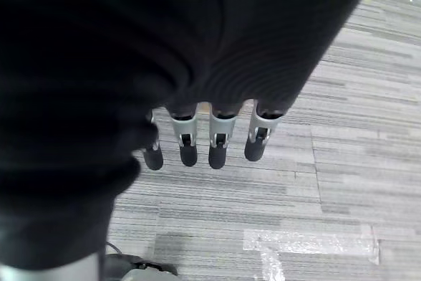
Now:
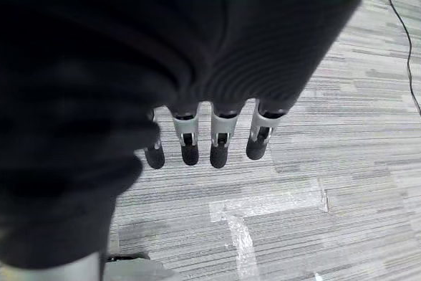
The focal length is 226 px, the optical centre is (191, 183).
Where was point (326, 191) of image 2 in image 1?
[379, 241]
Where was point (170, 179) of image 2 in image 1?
[209, 200]
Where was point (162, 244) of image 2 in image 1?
[191, 260]
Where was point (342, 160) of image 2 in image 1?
[404, 211]
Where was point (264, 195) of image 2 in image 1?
[305, 233]
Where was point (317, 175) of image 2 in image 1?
[370, 222]
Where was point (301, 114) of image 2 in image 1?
[359, 154]
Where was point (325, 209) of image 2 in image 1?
[376, 262]
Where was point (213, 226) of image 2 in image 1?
[244, 254]
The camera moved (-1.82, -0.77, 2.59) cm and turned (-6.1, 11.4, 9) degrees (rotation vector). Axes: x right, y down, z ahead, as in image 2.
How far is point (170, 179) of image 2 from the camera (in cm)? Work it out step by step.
Match in image 1: (209, 200)
Lens distortion: small
Without the rotation = (209, 200) rotated by (6.1, -11.4, -9) degrees = (165, 176)
Parallax in x = 165 - 170 = -5 px, too small to triangulate
Depth by eye ≈ 59.4 cm
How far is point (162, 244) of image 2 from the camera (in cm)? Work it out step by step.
Match in image 1: (191, 260)
Lens distortion: small
Without the rotation = (191, 260) rotated by (6.1, -11.4, -9) degrees = (156, 238)
Parallax in x = 156 - 162 = -6 px, too small to triangulate
Depth by eye ≈ 55.1 cm
